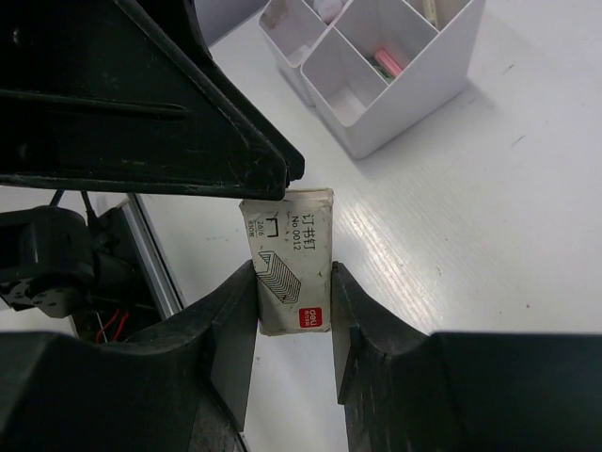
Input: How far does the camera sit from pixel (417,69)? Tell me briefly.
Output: Estimated at 31.5 cm.
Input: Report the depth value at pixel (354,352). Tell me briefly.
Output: 8.0 cm or so.
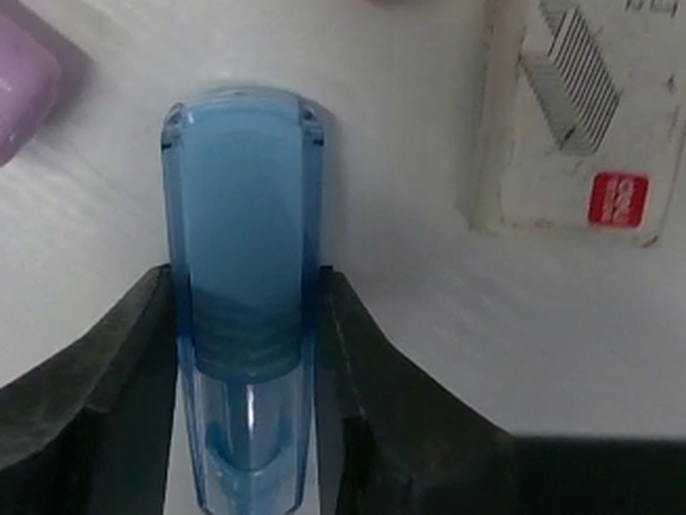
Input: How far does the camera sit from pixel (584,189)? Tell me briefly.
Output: Estimated at 12.8 cm.
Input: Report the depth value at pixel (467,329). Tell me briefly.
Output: 15.5 cm or so.
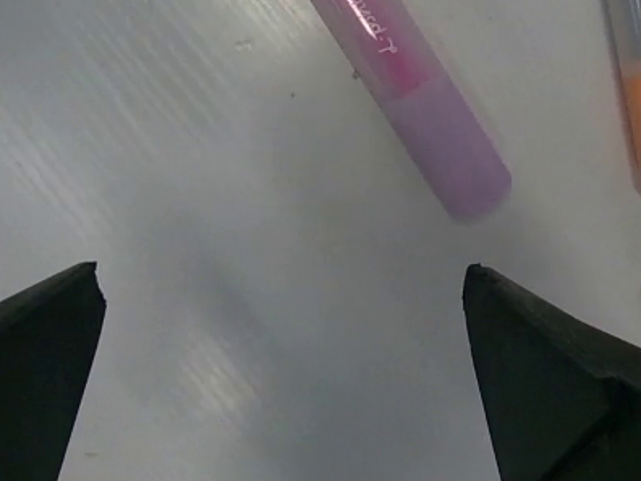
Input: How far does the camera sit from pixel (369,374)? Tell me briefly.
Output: Estimated at 24.3 cm.
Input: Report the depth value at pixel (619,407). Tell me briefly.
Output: 7.7 cm or so.
